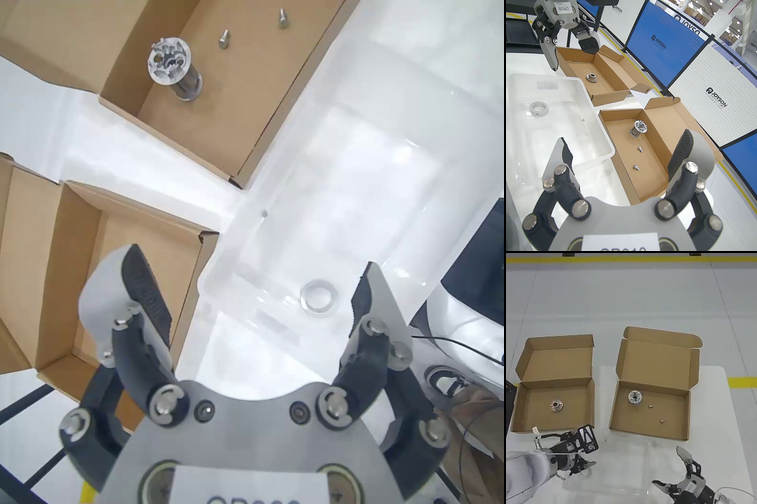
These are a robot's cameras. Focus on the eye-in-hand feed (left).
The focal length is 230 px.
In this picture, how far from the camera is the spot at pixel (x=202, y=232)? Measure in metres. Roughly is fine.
0.28 metres
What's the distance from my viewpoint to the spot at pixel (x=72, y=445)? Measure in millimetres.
58 millimetres
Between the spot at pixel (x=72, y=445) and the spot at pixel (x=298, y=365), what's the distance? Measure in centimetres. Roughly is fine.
33 centimetres
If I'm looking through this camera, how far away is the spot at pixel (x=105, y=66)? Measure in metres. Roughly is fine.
0.26 metres
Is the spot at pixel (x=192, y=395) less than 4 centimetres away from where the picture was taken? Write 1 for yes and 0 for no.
0
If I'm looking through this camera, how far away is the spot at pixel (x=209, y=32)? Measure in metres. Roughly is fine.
0.30 metres
